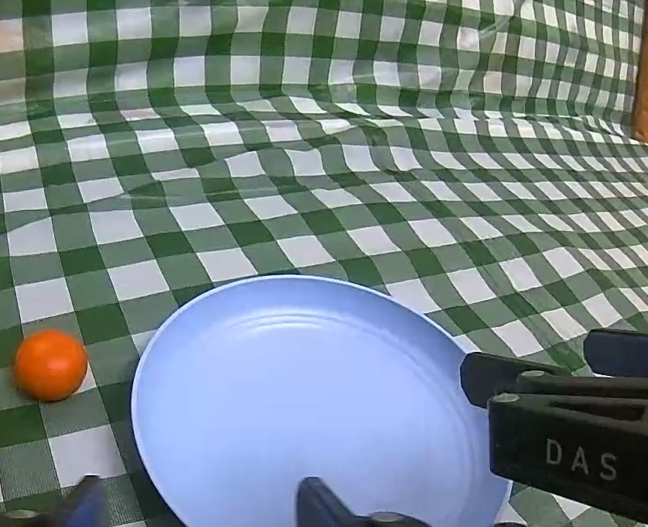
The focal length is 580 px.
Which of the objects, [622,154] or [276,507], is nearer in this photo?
[276,507]

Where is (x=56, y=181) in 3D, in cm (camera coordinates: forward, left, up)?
(41.7, 20.6, 7.0)

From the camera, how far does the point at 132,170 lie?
1.471ft

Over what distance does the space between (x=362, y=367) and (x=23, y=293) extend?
8.29 inches

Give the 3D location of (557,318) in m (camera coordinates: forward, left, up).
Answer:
(0.439, -0.190, -0.038)

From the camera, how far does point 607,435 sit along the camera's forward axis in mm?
109

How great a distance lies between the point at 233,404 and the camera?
0.289m

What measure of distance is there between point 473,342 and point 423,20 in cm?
44.8

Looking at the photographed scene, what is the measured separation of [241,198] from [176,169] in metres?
0.062

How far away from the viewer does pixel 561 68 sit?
0.822m

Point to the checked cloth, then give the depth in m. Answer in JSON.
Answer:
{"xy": [221, 180], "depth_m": 0.461}

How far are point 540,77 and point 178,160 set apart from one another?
0.598m

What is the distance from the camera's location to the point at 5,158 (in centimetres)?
42.4

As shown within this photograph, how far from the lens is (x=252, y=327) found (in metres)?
0.330

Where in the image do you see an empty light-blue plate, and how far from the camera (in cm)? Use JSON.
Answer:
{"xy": [300, 399], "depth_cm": 30.4}

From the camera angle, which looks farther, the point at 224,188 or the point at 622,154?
the point at 622,154

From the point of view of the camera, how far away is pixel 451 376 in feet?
1.089

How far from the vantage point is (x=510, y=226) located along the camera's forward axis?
524mm

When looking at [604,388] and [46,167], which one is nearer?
[604,388]
